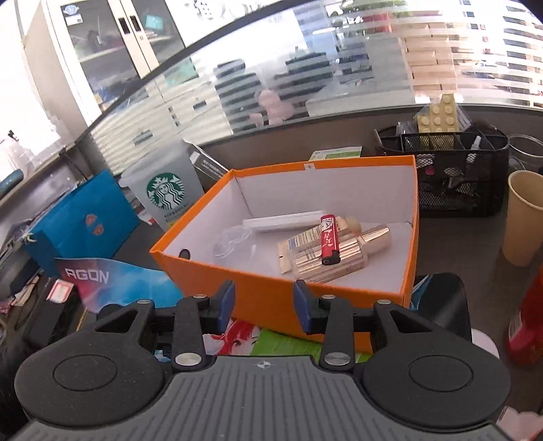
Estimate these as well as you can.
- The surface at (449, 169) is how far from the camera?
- about 26.0 cm
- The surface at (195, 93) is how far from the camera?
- about 47.1 cm
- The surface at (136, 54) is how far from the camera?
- about 88.3 cm
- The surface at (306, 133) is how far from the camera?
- about 42.6 cm
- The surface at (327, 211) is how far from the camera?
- about 36.5 cm
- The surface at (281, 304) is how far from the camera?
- about 20.3 cm
